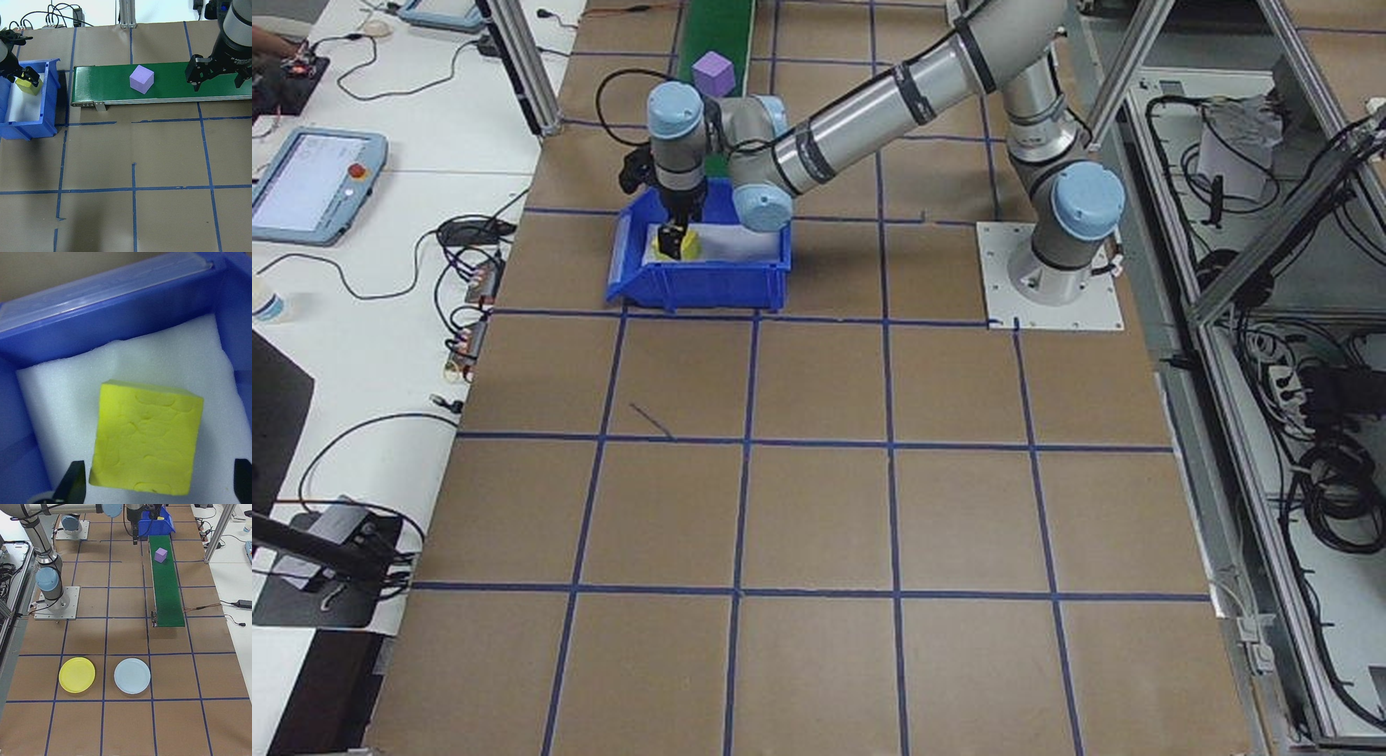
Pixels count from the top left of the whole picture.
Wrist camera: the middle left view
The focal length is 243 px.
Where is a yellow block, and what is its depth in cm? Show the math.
Position in the image: (145, 441)
Endpoints: (140, 491), (152, 389)
Apparent size = √((152 - 140)² + (491 - 389)²) = 103 px
Physical size ≈ 6.0 cm
Distance from the camera = focal length × physical size / apparent size = 243 × 6.0 / 103 = 14.2 cm
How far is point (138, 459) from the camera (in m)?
0.14
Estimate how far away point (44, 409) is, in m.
0.20
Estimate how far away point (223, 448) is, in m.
0.20
